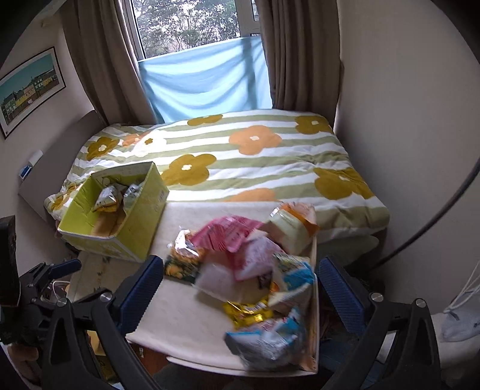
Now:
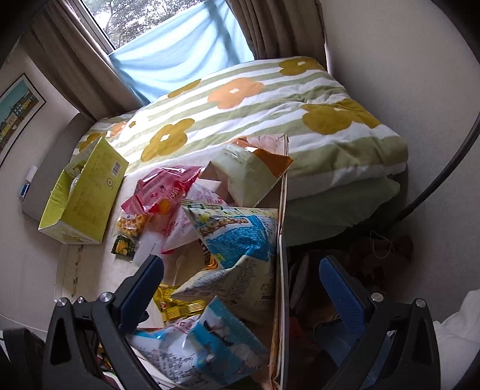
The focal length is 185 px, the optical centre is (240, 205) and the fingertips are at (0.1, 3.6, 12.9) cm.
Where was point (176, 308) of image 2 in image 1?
[251, 317]
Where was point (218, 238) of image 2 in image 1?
[293, 274]
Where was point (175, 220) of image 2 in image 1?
[244, 258]
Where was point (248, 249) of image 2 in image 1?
[309, 280]
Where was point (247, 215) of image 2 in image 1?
[301, 261]
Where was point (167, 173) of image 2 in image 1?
[239, 224]
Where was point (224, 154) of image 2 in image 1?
[282, 218]
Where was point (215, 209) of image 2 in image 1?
[285, 256]
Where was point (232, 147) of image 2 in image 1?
[286, 214]
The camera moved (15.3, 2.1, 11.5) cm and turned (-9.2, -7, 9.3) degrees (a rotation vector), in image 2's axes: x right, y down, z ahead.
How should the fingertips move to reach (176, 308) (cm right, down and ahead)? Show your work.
Match in image 1: (251, 317)
Lens distortion: too large to triangulate
Estimated depth ≈ 17.2 cm
Right of the camera ≈ -7.0 cm
Down from the camera ≈ 11.5 cm
Offset = (right, down, depth) - fingertips = (-7.0, 11.5, 17.2) - (0.1, 3.6, 12.9) = (-7.1, 7.9, 4.3) cm
Would the fingertips close on that exact spot? no
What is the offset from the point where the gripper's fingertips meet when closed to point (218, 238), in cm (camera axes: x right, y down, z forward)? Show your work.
Match in image 1: (293, 274)
Lens distortion: too large to triangulate
Estimated depth ≈ 16.4 cm
Right of the camera = (x - centre x) * depth / focal length = (218 - 240) * 16.4 / 185 = -2.0 cm
Down from the camera = (y - centre y) * depth / focal length = (238 - 205) * 16.4 / 185 = 2.9 cm
Offset = (right, down, depth) - fingertips = (-2.0, 2.9, 16.4) - (0.1, 3.6, 12.9) = (-2.1, -0.7, 3.5) cm
Would the fingertips close on that exact spot? no
